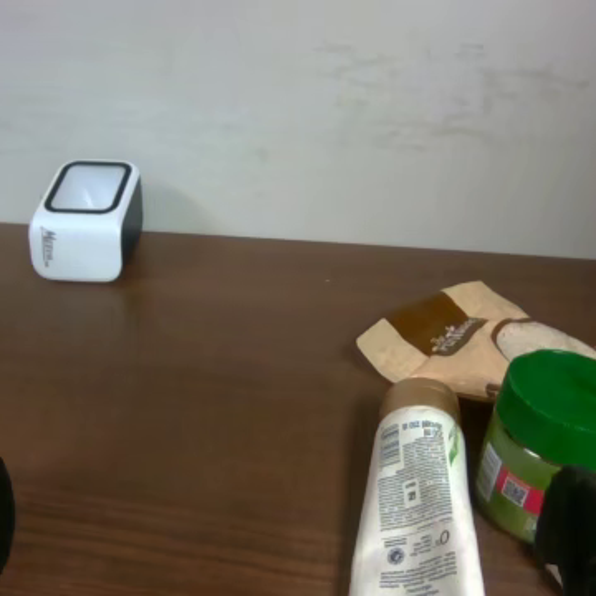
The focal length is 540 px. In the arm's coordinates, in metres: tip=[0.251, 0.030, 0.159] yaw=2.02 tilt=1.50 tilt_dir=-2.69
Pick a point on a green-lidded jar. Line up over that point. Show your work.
Green-lidded jar: pixel (575, 413)
Going straight down, the gripper lands: below the image
Gap right in the image ≈ 0.145 m
Gap up in the image ≈ 0.130 m
Image right, in the arm's axes = (cos(yaw), sin(yaw)) = (cos(2.02), sin(2.02)) = (-0.434, 0.901)
Image up, in the arm's axes = (-sin(yaw), cos(yaw)) = (-0.901, -0.434)
Move = gap right · image right + gap up · image up = 0.145 · (-0.434, 0.901) + 0.130 · (-0.901, -0.434) = (-0.180, 0.074) m
Target = tip + move = (0.251, 0.030) + (-0.180, 0.074) = (0.071, 0.104) m
Distance to move = √((-0.180)² + 0.074²) = 0.195 m
Lined up to begin with (within 0.02 m)? 0.195 ≥ 0.02, so no
